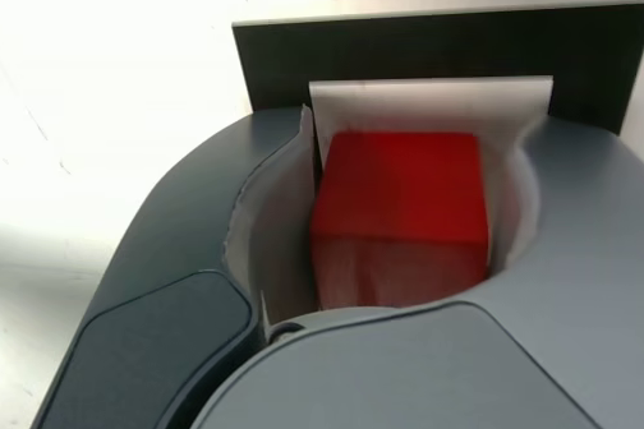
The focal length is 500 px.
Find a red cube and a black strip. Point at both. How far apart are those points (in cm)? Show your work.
Red cube: at (399, 217), depth ≈ 11.4 cm
Black strip: at (588, 47), depth ≈ 11.5 cm
Difference in the image plane ≈ 5.9 cm
Depth difference = 11.5 − 11.4 = 0.1 cm
Straight-line distance = √(difference in the image plane² + depth difference²) = √(5.9² + 0.1²) = 5.9 cm
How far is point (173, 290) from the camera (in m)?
0.07
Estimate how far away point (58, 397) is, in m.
0.06
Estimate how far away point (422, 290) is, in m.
0.12
